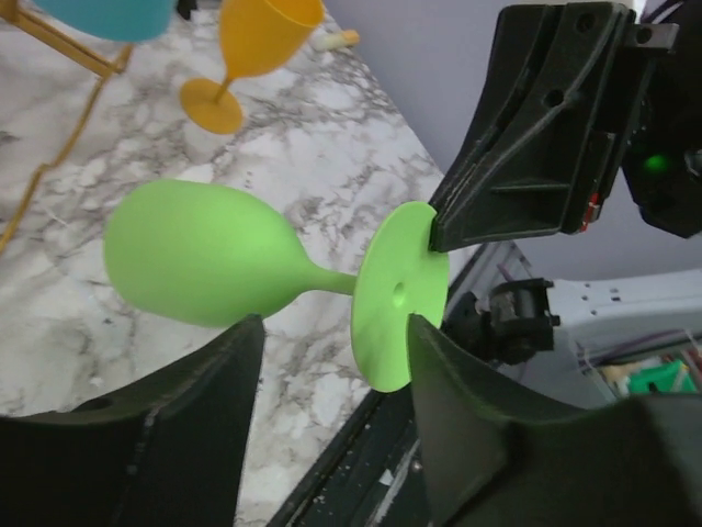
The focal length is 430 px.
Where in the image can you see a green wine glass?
(196, 270)

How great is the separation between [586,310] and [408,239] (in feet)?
1.227

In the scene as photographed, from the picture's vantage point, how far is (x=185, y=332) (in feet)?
1.227

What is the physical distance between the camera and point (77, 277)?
33.7cm

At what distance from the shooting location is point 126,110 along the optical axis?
0.422m

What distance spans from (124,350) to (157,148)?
0.673 ft

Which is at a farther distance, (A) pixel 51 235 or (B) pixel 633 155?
(A) pixel 51 235

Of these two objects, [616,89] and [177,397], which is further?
[616,89]

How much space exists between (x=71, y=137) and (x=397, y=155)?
0.459 m

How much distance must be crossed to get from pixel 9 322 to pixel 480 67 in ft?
2.241

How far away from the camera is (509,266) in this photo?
0.779 m

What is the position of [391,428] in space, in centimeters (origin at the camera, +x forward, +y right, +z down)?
(47.4, 4.0, 17.6)

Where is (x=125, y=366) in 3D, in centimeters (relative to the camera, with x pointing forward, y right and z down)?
(33.4, -17.9, 7.6)

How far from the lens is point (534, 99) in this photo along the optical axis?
18.7 centimetres

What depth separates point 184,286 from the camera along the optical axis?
195mm

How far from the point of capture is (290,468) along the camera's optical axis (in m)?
0.385

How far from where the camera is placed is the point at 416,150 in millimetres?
741
